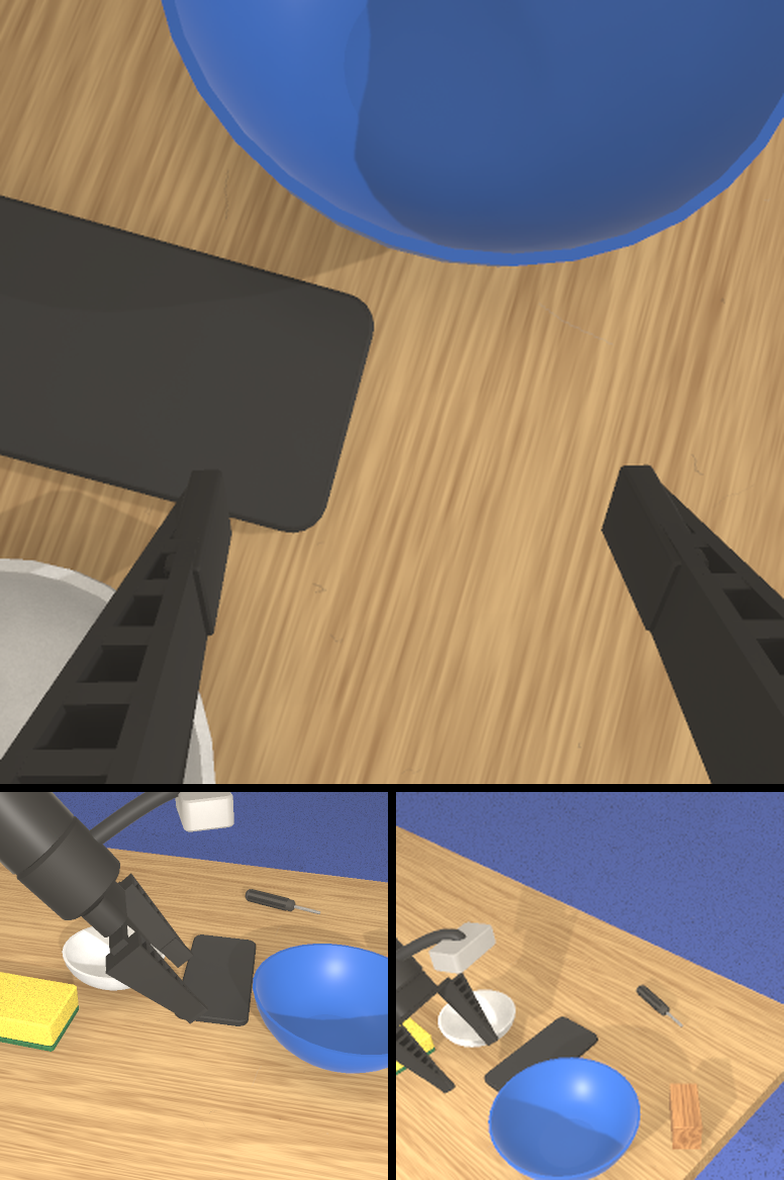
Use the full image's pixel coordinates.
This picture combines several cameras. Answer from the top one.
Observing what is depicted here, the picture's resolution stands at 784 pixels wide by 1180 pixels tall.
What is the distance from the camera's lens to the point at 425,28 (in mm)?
216

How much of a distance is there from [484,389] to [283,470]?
0.068 meters

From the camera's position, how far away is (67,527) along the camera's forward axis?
0.186 metres

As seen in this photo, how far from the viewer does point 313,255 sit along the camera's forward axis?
0.206 meters

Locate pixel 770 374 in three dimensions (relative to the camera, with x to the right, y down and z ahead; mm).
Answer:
(123, -6, 223)

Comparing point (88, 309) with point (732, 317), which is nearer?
point (88, 309)

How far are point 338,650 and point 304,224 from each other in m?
0.132

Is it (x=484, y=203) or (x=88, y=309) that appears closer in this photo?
(x=88, y=309)

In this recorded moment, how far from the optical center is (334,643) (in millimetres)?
193

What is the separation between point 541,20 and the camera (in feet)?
0.728

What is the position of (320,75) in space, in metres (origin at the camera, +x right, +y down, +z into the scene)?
(-0.023, -0.102, 0.208)

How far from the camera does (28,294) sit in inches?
7.26

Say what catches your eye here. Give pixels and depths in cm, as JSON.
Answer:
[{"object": "phone", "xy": [95, 350], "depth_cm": 18.5}]

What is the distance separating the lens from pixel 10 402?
7.10 inches

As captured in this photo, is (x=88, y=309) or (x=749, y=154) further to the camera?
(x=88, y=309)

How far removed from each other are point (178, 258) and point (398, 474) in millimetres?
94

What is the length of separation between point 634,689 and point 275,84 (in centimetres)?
21.3

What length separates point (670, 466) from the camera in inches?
8.43
